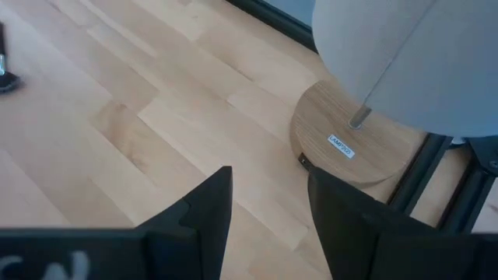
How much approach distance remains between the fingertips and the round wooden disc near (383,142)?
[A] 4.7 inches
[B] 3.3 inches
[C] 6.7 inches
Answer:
C
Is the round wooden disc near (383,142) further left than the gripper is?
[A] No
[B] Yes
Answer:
A
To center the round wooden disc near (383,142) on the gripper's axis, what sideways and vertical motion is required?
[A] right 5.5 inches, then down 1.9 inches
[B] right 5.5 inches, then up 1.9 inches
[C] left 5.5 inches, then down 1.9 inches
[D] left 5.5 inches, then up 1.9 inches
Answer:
A
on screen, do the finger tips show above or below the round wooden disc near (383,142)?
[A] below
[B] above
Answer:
A
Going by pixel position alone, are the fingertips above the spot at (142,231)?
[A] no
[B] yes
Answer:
B
